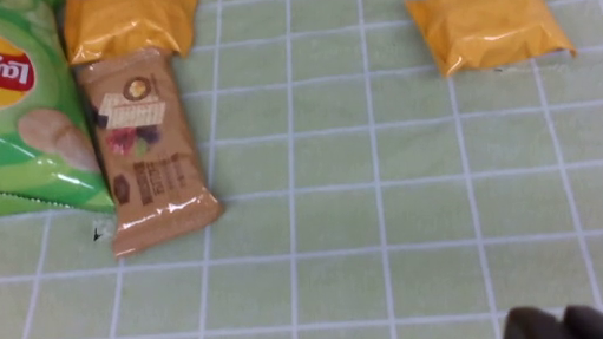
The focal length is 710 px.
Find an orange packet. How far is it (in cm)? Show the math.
Pixel: (496, 21)
Edge pixels: (425, 39), (550, 12)
Apparent size = √((550 − 425)² + (39 − 12)²) = 128 px
Actual size ≈ 7.2 cm
Distance from the camera = focal length × actual size / apparent size = 710 × 7.2 / 128 = 39.9 cm
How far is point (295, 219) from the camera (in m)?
0.393
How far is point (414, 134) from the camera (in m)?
0.411
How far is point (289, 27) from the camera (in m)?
0.473
